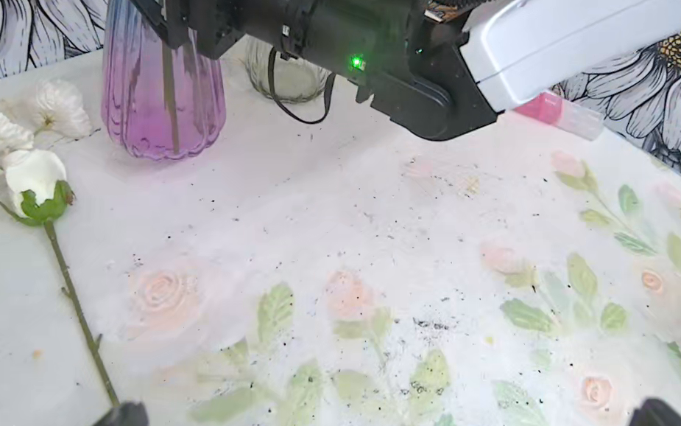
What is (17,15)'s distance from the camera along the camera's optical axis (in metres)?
0.555

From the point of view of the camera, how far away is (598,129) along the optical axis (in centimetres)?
62.6

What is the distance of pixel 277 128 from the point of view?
0.569 meters

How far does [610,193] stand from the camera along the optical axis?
571 mm

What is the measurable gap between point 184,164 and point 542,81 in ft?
1.201

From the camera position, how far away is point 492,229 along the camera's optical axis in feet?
1.687

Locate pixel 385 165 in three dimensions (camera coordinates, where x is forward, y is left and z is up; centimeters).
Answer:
(55.3, -5.2, 5.2)

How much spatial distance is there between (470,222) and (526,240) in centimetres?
6.2

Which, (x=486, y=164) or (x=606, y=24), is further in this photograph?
(x=486, y=164)

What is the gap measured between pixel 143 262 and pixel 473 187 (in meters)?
0.338

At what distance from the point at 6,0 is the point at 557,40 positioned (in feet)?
1.834

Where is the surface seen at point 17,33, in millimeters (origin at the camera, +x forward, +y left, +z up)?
(566, 352, 188)

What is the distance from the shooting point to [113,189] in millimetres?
490

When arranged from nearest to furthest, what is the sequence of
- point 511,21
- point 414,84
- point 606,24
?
point 606,24
point 511,21
point 414,84

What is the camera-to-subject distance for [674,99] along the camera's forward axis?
2.095ft

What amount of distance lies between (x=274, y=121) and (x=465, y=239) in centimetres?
24.9

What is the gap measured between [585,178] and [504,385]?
29.3 centimetres

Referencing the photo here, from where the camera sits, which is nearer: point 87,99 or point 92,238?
point 92,238

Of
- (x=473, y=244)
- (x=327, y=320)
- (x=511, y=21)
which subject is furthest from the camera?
(x=473, y=244)

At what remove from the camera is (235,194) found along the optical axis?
0.504 metres

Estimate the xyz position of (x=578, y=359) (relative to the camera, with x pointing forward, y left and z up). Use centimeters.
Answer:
(43.4, -21.1, -11.9)

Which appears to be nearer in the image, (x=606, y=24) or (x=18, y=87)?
(x=606, y=24)

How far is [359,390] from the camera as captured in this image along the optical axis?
40.0cm
